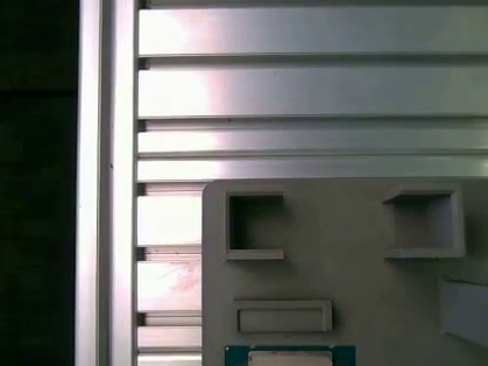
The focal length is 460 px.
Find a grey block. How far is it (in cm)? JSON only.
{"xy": [260, 316], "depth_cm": 26.3}
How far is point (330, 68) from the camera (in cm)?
29.2
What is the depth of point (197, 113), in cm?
28.9
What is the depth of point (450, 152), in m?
0.288
